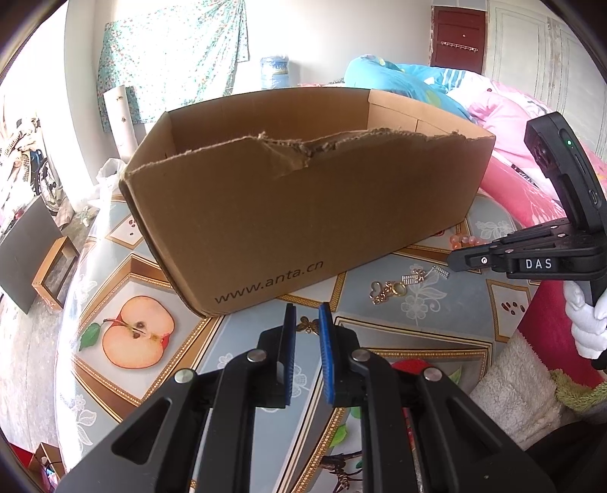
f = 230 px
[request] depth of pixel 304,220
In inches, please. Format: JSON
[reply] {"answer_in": 4.9}
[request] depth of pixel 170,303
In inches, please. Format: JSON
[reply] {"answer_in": 6.3}
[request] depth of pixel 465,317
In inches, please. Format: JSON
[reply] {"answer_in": 5.9}
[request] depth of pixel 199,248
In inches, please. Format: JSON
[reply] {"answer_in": 4.1}
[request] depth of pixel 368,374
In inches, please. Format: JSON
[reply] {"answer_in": 2.6}
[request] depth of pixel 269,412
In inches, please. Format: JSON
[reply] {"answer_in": 4.4}
